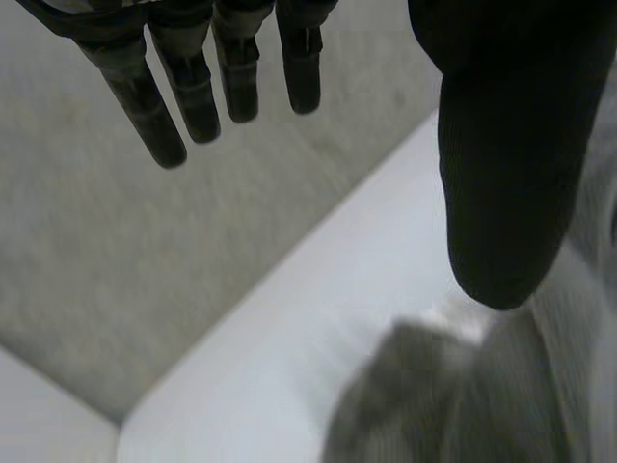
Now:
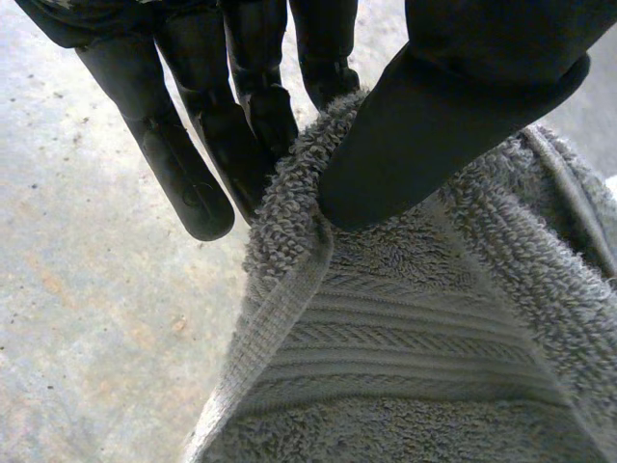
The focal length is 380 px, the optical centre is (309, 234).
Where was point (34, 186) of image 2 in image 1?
out of view
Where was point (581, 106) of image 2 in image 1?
out of view
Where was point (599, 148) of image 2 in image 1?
out of view
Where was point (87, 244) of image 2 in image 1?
out of view
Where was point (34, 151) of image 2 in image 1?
out of view
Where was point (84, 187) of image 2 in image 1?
out of view
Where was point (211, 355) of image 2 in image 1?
[109, 143]
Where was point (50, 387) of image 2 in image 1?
out of view
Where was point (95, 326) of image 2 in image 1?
out of view
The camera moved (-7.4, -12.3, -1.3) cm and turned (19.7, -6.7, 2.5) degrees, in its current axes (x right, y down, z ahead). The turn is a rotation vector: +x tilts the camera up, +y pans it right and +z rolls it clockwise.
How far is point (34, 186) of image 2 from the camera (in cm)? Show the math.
Match in image 1: out of view, so can't triangulate
Estimated depth ≈ 63.2 cm
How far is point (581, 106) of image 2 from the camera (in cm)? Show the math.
Match in image 1: out of view, so can't triangulate
Estimated depth ≈ 97.0 cm
